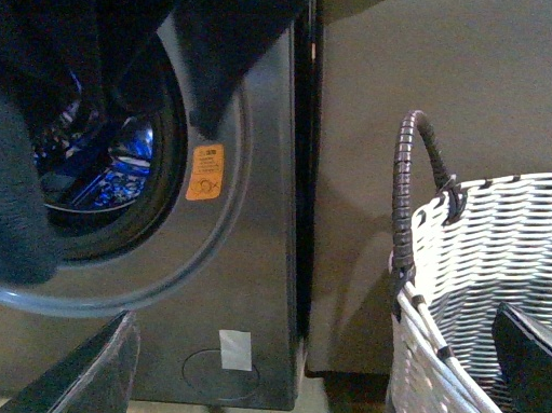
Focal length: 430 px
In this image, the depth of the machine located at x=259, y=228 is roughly 48 cm.
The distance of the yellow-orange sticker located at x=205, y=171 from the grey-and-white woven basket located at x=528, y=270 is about 36 cm.
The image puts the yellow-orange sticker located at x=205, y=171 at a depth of 46 cm.
